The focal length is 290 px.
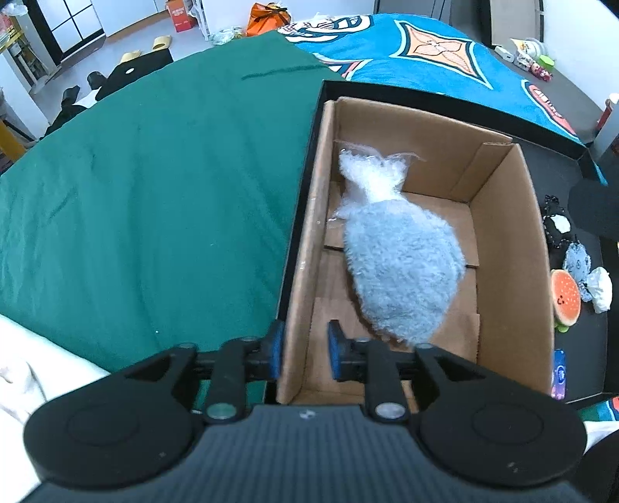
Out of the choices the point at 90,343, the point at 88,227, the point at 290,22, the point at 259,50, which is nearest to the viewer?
the point at 90,343

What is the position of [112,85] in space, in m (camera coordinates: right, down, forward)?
(-0.724, -0.647, 0.751)

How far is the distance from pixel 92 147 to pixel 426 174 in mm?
455

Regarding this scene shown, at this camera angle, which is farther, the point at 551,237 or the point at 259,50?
the point at 259,50

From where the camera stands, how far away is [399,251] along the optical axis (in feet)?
0.509

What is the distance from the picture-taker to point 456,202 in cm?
24.4

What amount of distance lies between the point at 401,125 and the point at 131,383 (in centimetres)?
21.1

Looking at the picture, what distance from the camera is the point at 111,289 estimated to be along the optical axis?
0.241 meters

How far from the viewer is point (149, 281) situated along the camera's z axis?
0.243 meters

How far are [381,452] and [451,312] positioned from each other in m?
0.190

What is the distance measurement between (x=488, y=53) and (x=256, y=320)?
0.639 meters

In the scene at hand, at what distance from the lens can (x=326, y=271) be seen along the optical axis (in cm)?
22.3

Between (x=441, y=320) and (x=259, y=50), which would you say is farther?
(x=259, y=50)

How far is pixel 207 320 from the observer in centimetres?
22.7

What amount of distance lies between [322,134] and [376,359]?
0.132 m

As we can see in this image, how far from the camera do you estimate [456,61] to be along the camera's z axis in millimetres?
365

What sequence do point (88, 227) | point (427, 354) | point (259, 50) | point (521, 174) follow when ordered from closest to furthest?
1. point (427, 354)
2. point (521, 174)
3. point (88, 227)
4. point (259, 50)

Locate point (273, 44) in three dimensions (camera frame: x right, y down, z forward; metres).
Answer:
(-0.056, -0.365, 0.392)

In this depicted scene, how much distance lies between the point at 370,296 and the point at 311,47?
429 millimetres

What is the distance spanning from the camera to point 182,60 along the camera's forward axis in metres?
0.391

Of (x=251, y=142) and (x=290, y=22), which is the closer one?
(x=251, y=142)

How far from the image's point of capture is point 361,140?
20.2cm

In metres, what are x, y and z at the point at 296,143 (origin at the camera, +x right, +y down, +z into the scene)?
(-0.010, -0.125, 0.297)
